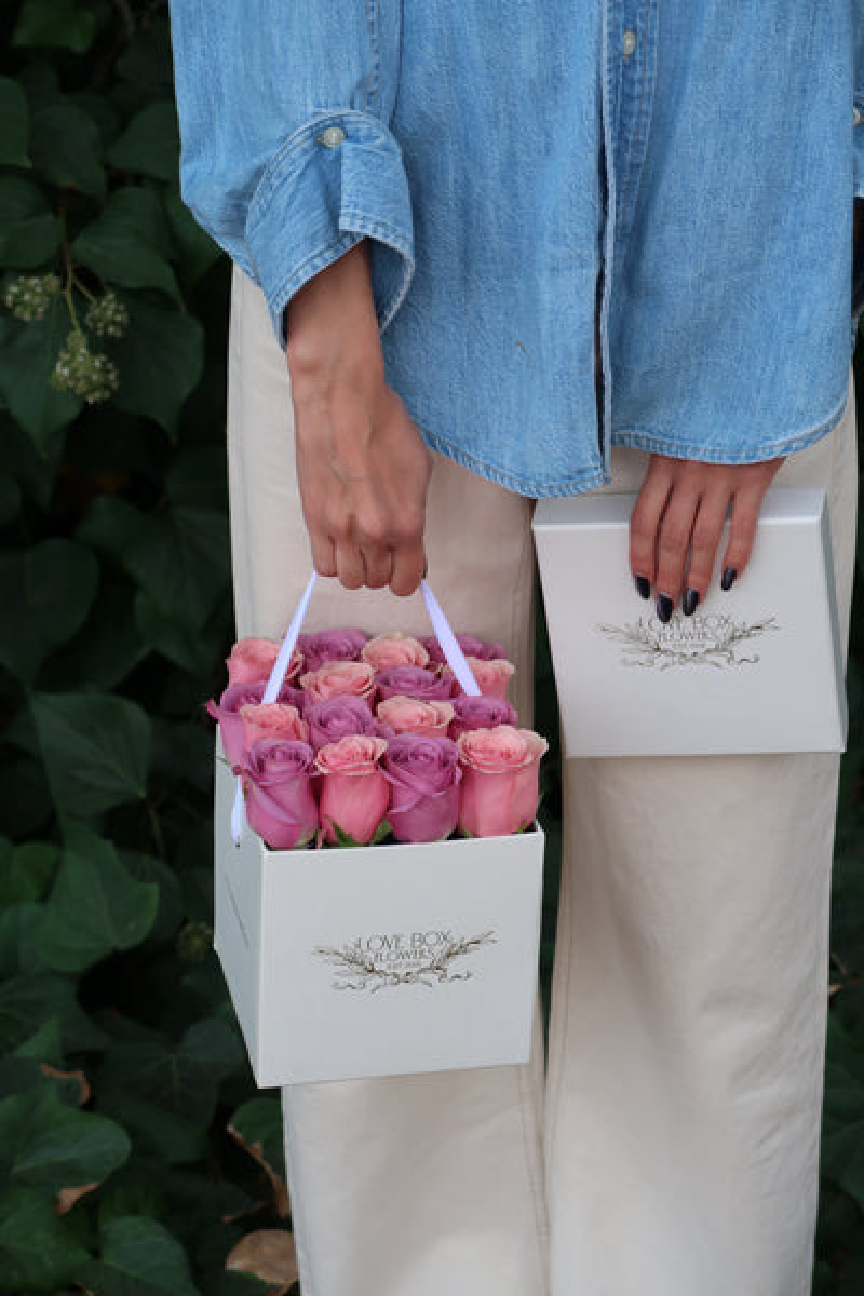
[request] How much distance separates the camera from the rose arrangement?
A. 4.4 feet B. 6.5 feet
[reply] A. 4.4 feet
[request] How much distance separates the camera from the denim cuff?
A. 4.3 feet B. 7.3 feet C. 2.6 feet D. 12.2 feet
[reply] A. 4.3 feet
[request] How much distance separates the camera from the white ribbon handle?
A. 4.6 feet B. 11.1 feet C. 7.2 feet D. 17.2 feet
[reply] A. 4.6 feet
[request] How much distance separates the camera from point (567, 214)?
A. 2.2 feet B. 8.9 feet C. 1.1 feet D. 4.4 feet
[reply] D. 4.4 feet
[request] How much distance separates the camera from point (597, 245)?
A. 4.4 feet B. 1.3 feet C. 2.4 feet D. 0.7 feet
[reply] A. 4.4 feet
[request] How much distance separates the camera from point (800, 145)?
A. 4.5 feet B. 7.2 feet C. 2.8 feet D. 1.8 feet
[reply] A. 4.5 feet
[request] Measure how far the rose arrangement at (376, 741) and the white ribbon handle at (288, 655) are from each other.
A. 0.7 feet B. 0.3 feet C. 0.5 feet
[reply] B. 0.3 feet
